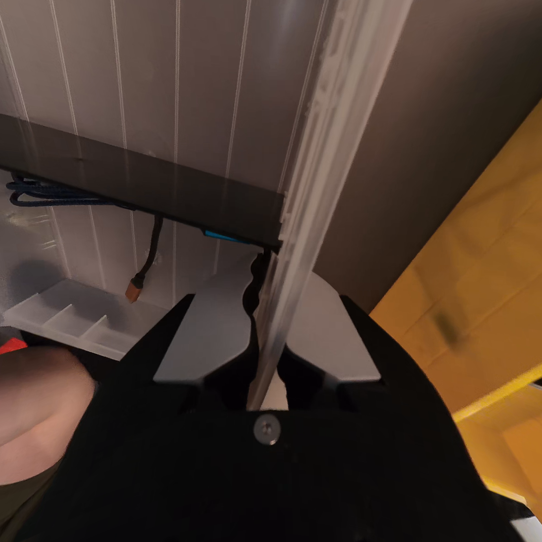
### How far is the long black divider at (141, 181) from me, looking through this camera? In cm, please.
It's roughly 10.8 cm from the lens.

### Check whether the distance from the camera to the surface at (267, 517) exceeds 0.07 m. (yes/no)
no

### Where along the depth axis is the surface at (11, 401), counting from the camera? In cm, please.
About 23.6 cm.

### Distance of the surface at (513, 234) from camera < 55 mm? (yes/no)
no

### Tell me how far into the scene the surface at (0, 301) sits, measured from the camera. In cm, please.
Close to 17.0 cm.

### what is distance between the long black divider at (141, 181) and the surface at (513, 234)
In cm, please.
Looks like 15.8 cm.

